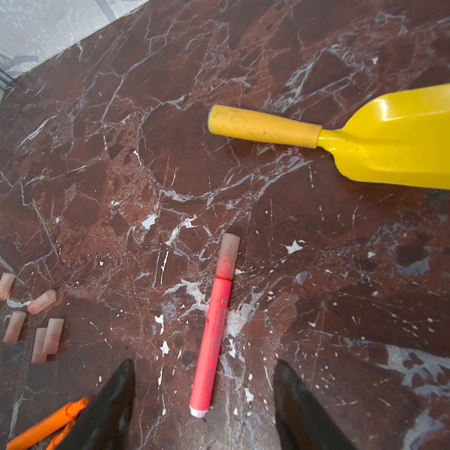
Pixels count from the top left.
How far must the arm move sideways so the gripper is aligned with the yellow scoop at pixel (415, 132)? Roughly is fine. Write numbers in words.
one hundred fifty-two millimetres to the right
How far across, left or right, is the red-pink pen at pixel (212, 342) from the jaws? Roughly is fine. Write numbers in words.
twelve millimetres to the right
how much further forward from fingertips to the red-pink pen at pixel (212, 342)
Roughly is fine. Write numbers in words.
eighty millimetres
